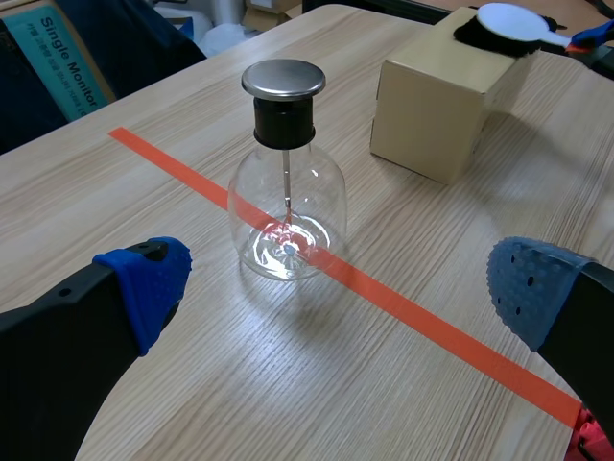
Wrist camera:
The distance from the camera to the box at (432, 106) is 339 millimetres.
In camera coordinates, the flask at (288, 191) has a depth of 256 millimetres.
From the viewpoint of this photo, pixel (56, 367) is 68 millimetres away.
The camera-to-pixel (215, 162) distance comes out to 413 millimetres.
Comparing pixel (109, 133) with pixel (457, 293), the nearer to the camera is pixel (457, 293).
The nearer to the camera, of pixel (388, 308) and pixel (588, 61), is pixel (388, 308).
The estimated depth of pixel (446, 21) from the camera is 392 millimetres.
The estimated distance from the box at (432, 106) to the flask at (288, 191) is 174 millimetres.
